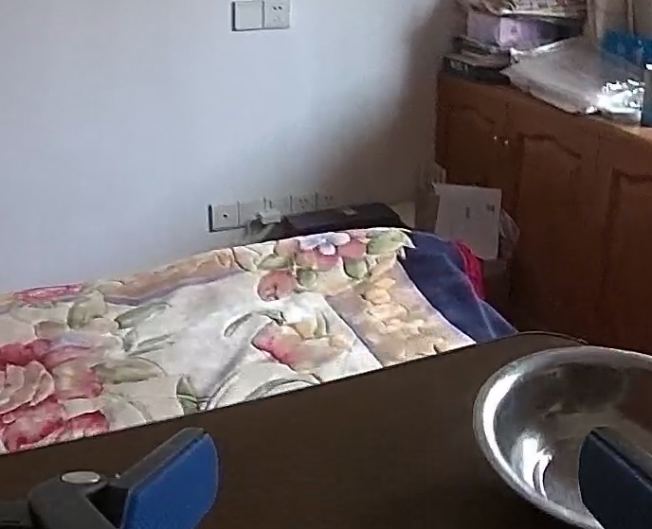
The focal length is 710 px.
I want to know how far the steel bowl is from the camera. Measure in cm.
=> 32
Point to the floral cover.
=> <37, 360>
Give a pixel on the dark wooden table, and its distance along the optical axis in cm.
=> <350, 454>, 33 cm
